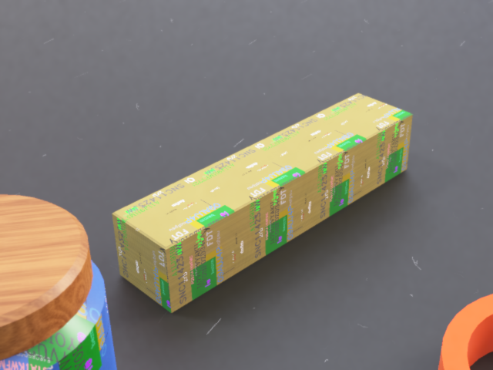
Would you mind estimating how wide the box seen at [258, 199] is? A rough figure will do. Say it as you would aloud. -> Two inches.
